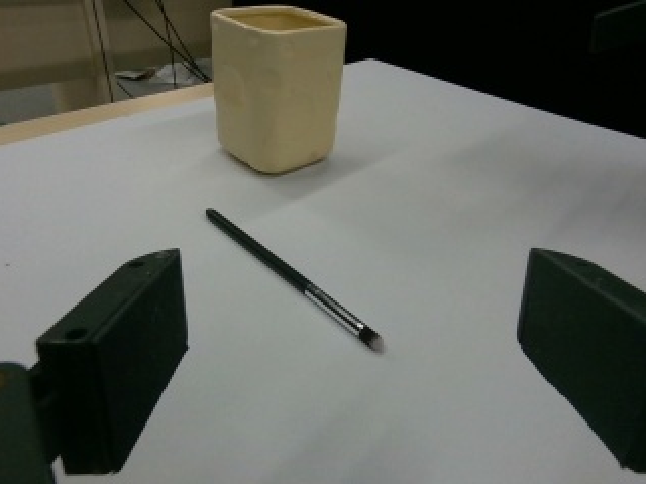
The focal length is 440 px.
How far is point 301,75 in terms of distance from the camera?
30.7cm

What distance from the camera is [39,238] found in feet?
0.87

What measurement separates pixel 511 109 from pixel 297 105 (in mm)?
337

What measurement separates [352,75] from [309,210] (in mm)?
349

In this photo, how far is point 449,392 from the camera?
0.20 metres

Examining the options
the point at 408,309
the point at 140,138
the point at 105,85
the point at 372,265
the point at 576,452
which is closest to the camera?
the point at 576,452

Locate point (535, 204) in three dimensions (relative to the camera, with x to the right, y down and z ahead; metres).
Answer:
(0.172, -0.030, 0.355)

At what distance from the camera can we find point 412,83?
23.31 inches

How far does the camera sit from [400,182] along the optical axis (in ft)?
1.19

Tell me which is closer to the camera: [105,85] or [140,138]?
[140,138]

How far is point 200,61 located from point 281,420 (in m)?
1.75

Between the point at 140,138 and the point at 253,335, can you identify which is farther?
the point at 140,138

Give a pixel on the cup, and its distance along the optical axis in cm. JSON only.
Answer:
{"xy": [279, 85], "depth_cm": 30.0}

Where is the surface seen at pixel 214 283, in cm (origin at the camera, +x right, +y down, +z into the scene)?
(-6.1, 2.3, 24.6)

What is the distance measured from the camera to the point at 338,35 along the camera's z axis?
12.28 inches

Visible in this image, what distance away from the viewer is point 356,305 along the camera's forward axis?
243mm

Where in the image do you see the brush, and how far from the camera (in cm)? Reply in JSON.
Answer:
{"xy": [291, 277], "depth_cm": 25.1}

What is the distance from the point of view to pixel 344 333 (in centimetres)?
22.6

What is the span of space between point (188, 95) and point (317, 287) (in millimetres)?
399
